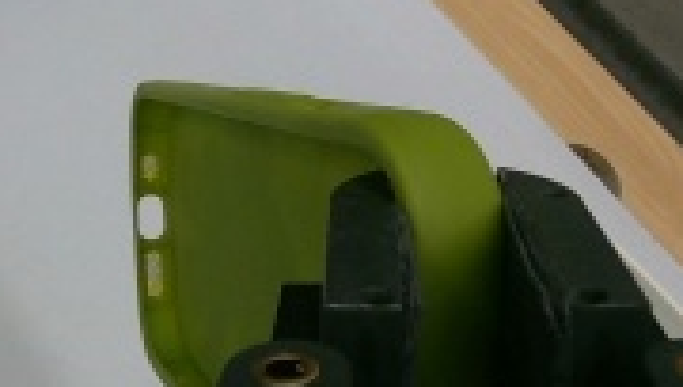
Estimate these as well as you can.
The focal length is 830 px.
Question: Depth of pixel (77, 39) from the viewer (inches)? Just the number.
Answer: 16.6

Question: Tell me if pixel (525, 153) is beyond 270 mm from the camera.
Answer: Yes.

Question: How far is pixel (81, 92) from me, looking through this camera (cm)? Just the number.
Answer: 40.7

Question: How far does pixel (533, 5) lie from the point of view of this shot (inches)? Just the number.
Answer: 22.3

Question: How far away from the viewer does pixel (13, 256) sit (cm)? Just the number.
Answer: 35.6

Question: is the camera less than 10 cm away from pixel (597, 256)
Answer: Yes.

